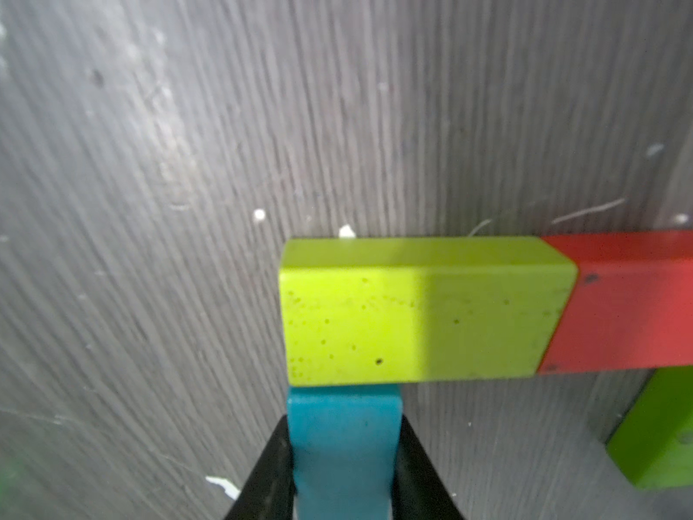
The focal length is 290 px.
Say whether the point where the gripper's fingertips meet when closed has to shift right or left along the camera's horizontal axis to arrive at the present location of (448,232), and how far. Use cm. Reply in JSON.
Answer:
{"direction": "right", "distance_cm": 2.3}

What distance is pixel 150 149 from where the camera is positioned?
0.188 feet

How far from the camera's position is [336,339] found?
61 mm

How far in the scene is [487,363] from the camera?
6.6 centimetres

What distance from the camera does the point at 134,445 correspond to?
9.7 centimetres

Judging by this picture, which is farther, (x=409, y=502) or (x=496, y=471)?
(x=496, y=471)

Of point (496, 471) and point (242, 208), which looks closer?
point (242, 208)

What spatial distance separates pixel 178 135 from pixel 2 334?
71 millimetres

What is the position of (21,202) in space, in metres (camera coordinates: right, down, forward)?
(-0.067, -0.011, 0.060)

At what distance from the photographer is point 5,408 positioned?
0.086m

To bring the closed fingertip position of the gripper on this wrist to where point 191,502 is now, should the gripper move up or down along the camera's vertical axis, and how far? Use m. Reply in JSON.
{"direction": "down", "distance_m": 0.038}

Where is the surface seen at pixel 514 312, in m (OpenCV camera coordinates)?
(0.035, 0.010, 0.060)

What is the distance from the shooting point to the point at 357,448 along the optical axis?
7.7 centimetres

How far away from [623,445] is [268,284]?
136 millimetres

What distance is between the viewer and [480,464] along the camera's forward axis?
11.4 centimetres

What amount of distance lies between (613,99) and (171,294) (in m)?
0.104

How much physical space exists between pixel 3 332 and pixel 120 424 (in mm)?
39

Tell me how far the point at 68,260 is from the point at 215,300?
33mm

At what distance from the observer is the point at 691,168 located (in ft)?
0.213

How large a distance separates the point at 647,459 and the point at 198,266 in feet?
0.495

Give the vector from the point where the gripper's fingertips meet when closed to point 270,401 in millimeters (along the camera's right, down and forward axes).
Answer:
(-24, -10, -4)

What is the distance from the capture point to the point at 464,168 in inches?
2.45

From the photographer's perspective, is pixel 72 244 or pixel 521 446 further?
pixel 521 446

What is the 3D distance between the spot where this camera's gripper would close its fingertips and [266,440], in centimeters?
2.9

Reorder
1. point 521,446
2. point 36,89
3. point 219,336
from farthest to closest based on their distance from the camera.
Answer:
point 521,446, point 219,336, point 36,89

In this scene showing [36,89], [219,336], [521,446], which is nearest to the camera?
[36,89]

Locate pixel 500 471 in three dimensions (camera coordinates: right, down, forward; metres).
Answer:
(0.062, 0.079, 0.116)
